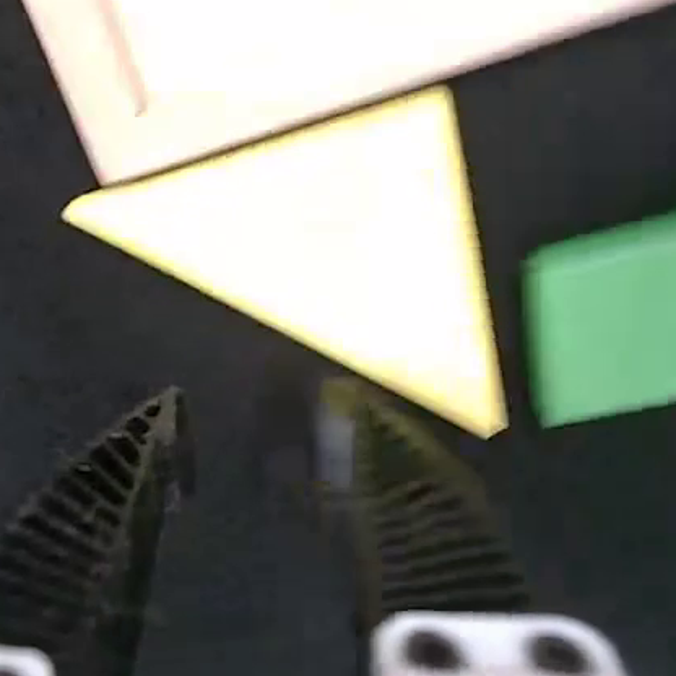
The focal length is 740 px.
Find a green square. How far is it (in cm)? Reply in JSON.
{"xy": [642, 333], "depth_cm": 14.3}
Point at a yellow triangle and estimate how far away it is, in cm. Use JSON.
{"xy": [333, 268], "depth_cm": 14.8}
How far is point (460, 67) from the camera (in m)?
0.129
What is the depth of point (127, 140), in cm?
13.7
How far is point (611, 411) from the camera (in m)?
0.152
